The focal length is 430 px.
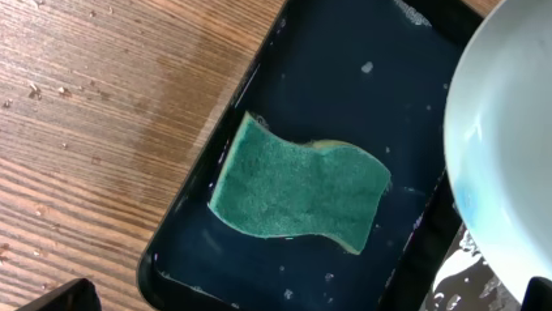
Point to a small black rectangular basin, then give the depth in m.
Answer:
(349,71), 0.306 m

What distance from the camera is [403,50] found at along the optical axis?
0.314 m

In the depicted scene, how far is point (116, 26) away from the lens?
273 millimetres

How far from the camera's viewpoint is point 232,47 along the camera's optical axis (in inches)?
11.39

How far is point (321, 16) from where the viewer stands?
0.980ft

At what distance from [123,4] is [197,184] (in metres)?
0.124

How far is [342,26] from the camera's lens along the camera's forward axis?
11.91 inches

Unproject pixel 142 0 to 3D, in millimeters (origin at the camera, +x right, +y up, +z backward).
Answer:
(-84, 98, -275)

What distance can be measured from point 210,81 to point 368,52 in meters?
0.117

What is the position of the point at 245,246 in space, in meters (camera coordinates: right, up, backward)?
(-0.020, -0.063, -0.300)

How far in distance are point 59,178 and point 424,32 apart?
10.81 inches

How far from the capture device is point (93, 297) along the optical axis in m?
0.099

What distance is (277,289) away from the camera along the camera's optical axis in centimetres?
30.7

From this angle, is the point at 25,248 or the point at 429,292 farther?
the point at 429,292

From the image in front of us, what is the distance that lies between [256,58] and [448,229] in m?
0.195

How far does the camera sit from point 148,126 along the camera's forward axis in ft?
0.924
